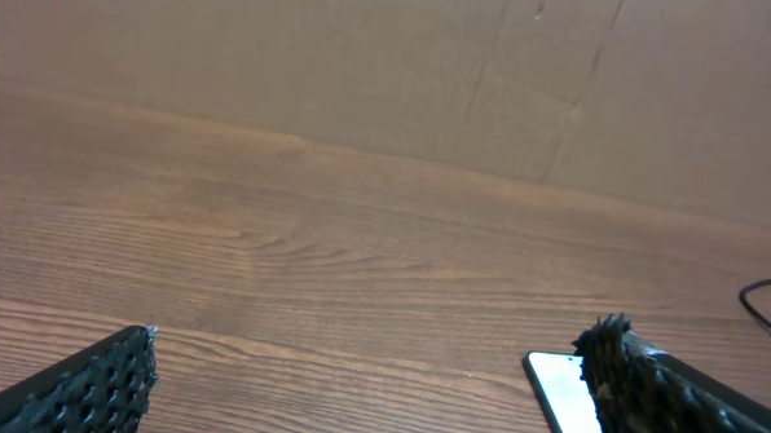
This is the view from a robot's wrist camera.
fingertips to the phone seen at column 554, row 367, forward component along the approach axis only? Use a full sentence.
The phone seen at column 554, row 367 lies ahead of the gripper tips, along the gripper axis, by 6.3 in.
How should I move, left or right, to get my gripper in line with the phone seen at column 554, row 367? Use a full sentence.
Relative to my fingers, the phone seen at column 554, row 367 is on my right.
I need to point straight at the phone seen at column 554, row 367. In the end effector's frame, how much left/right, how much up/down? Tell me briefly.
You'd move 5.9 in right and 7.1 in down.
